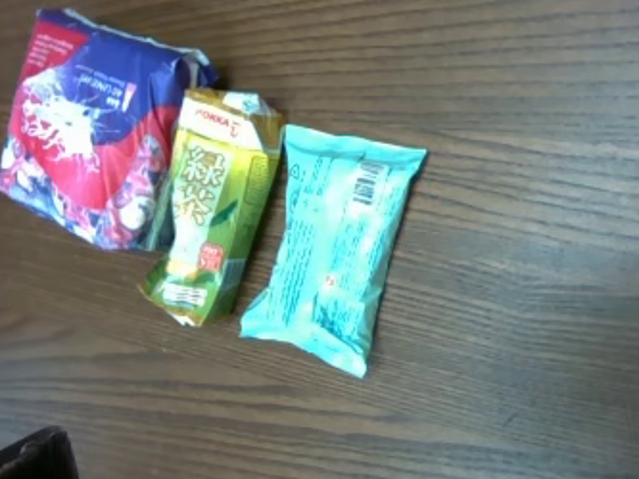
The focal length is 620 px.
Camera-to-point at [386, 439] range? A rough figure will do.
36 cm
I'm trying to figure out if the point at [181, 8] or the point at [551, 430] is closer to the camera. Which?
the point at [551, 430]
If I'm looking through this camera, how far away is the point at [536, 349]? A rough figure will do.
32 cm
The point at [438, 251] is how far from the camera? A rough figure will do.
35 cm
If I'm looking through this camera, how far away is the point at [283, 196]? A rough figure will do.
39 cm
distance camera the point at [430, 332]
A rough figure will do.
35 cm
